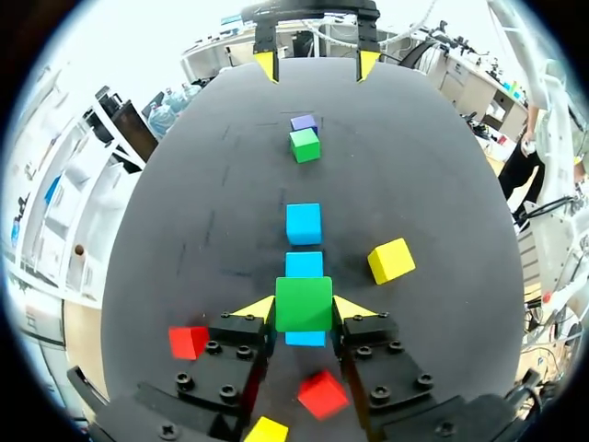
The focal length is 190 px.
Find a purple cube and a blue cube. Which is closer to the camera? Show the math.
Purple cube: pixel (306, 122), depth ~ 23.4 cm
Blue cube: pixel (304, 216), depth ~ 17.6 cm
Depths: 17.6 < 23.4
Closer to the camera: blue cube
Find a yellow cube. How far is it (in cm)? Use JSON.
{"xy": [389, 260], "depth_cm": 15.1}
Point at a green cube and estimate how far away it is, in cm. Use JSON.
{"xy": [304, 298], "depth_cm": 9.7}
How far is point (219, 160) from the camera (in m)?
0.258
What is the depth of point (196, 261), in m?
0.194
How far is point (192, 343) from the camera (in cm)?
13.0
